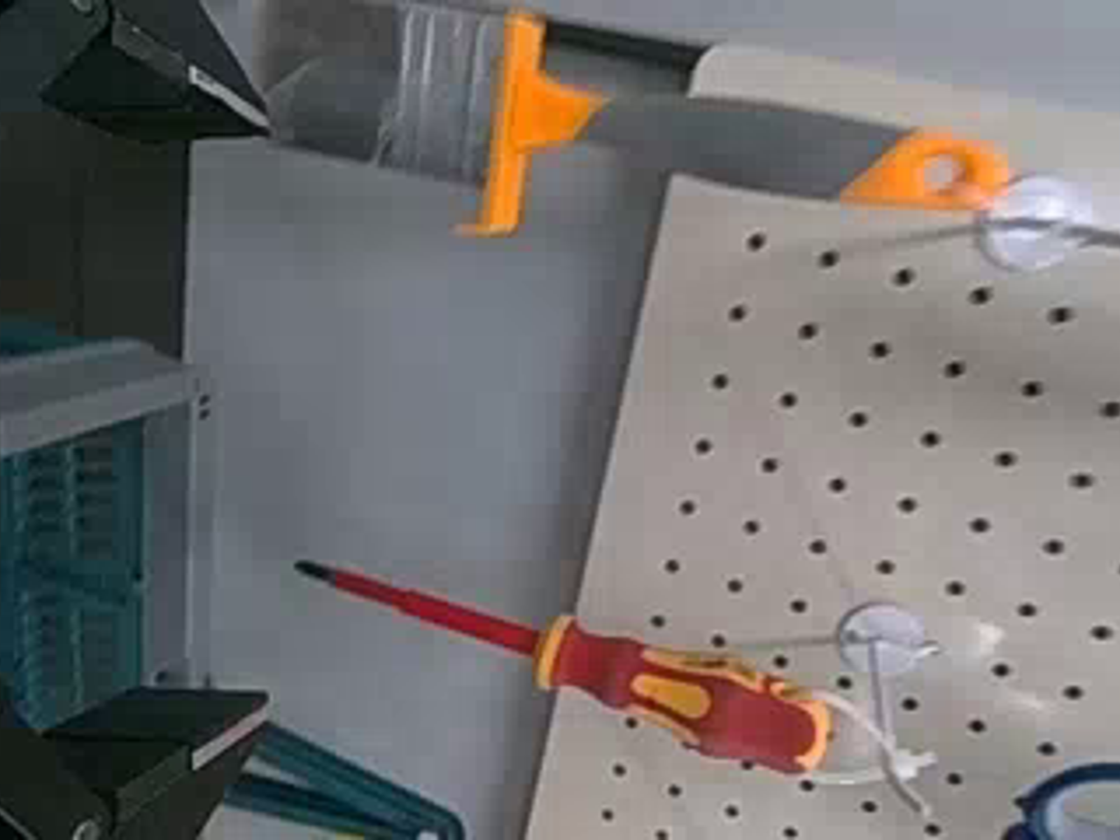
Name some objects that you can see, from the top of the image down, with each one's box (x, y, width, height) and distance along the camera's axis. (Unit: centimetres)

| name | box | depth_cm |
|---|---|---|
| orange gray scraper | [262, 4, 750, 230] | 22.4 |
| red yellow screwdriver | [298, 560, 535, 214] | 24.1 |

